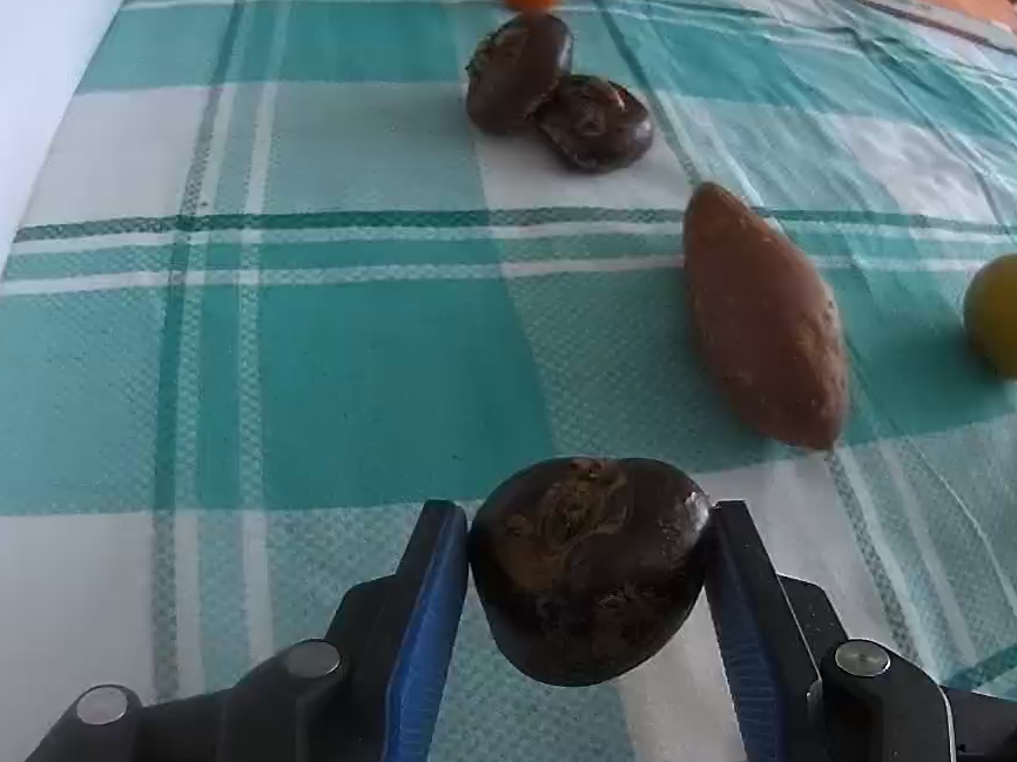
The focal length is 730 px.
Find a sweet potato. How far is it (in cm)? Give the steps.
Pixel: (763, 316)
Edges: (692, 334), (833, 299)
Apparent size = √((833 - 692)² + (334 - 299)²) = 145 px
Actual size ≈ 4.0 cm
Distance from the camera = focal length × actual size / apparent size = 730 × 4.0 / 145 = 20.1 cm
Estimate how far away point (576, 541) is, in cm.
10.9
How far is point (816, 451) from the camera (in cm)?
20.1
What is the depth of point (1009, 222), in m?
0.318
